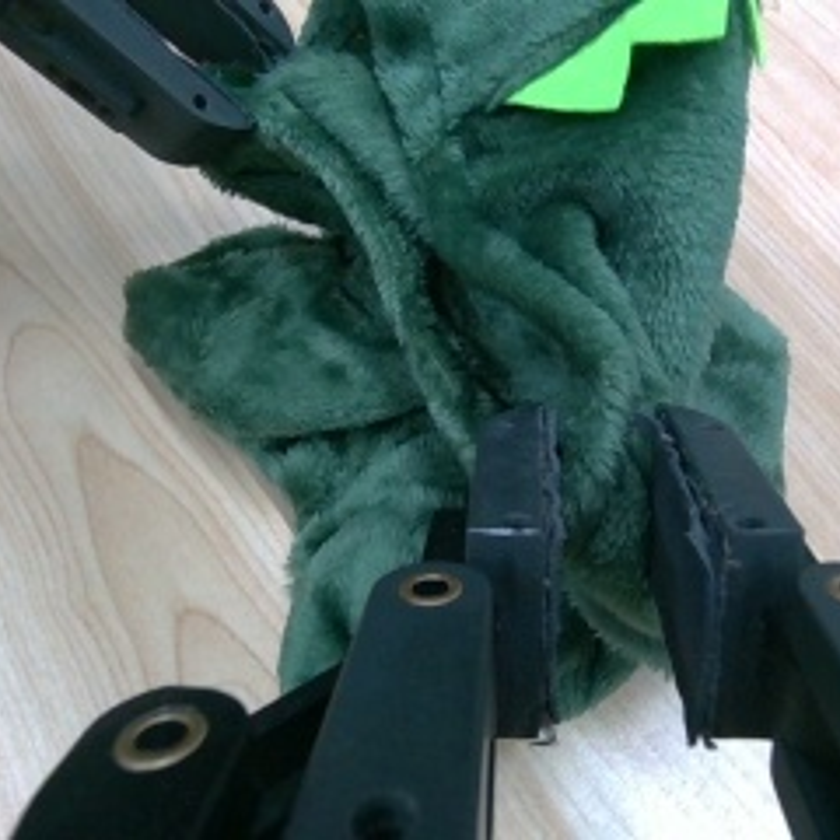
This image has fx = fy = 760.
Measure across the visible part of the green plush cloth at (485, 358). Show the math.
True size ≈ 14.9 cm
Edges: (145, 358), (782, 358)
Size in pixels = 782 − 145 = 637 px
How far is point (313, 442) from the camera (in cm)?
17.6
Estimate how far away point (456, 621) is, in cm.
6.6
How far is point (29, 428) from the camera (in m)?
0.20
